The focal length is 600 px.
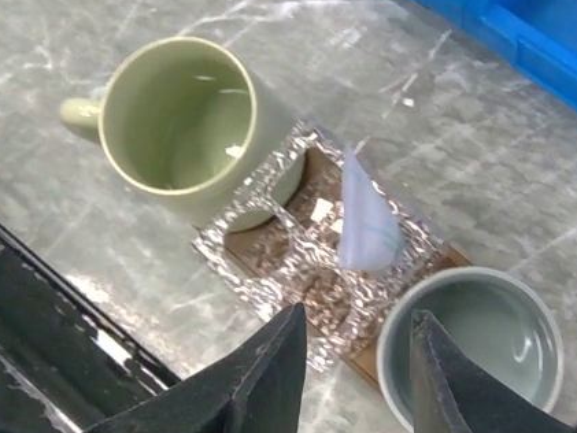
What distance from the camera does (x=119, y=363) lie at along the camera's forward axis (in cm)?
44.3

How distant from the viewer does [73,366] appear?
450 mm

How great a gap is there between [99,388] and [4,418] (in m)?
0.071

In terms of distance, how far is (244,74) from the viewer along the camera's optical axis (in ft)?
1.081

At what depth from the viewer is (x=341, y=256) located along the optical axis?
23.1cm

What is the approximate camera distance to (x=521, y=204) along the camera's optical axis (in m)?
0.391

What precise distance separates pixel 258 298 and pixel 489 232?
0.174 meters

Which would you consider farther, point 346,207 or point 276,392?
point 346,207

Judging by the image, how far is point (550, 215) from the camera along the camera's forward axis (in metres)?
0.384

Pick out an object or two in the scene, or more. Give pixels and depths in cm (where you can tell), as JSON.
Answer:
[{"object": "whitish tube", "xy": [366, 228], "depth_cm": 25.4}, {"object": "clear holder", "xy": [266, 248]}]

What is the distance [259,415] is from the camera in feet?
0.324

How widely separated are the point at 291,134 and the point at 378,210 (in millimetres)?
77

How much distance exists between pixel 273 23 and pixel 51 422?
0.332 metres

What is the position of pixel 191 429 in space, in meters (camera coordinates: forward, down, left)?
(0.074, 0.026, 0.012)

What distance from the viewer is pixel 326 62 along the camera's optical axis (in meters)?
0.447

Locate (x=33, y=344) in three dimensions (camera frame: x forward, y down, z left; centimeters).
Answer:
(46.1, 9.4, 18.4)

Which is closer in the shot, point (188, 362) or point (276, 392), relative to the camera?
point (276, 392)

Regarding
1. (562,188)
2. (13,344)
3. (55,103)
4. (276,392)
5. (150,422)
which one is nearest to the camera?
(150,422)
